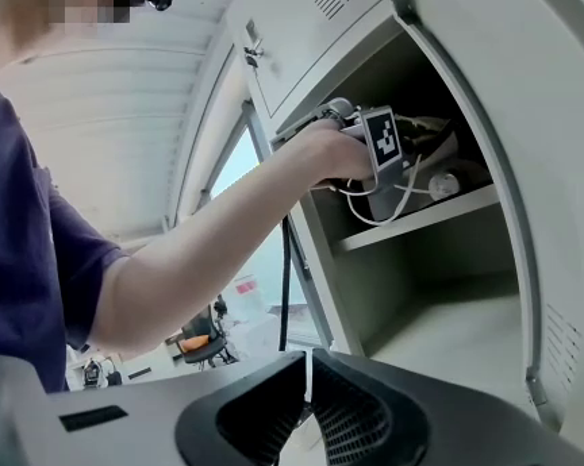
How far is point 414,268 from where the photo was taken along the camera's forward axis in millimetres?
531

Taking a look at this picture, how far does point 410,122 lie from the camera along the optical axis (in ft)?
0.818

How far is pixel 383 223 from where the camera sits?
27.7 centimetres

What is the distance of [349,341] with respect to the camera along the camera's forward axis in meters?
0.291

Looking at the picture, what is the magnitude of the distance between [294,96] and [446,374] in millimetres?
444

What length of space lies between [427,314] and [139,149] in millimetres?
2846

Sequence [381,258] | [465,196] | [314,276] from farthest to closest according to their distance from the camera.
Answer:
1. [381,258]
2. [314,276]
3. [465,196]

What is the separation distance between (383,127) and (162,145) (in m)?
2.686

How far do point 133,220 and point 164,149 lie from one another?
2080 mm

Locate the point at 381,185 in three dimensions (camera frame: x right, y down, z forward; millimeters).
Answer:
(87, -47, 186)

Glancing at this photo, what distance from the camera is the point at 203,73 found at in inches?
54.11

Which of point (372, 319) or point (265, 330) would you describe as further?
point (265, 330)

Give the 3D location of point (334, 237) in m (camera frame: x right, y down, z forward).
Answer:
(0.070, 0.006, 0.333)

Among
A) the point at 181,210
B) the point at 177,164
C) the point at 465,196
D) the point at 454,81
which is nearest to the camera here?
the point at 454,81

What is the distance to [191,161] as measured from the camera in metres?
2.240

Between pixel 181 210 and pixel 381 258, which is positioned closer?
pixel 381 258

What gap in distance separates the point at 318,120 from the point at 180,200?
3386 millimetres

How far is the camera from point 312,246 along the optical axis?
0.308m

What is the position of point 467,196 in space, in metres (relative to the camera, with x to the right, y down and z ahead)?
(0.189, -0.043, 0.178)

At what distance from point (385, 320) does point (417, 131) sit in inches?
13.93

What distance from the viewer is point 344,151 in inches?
7.04

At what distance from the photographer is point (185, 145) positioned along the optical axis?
6.725 ft

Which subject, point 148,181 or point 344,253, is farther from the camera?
point 148,181
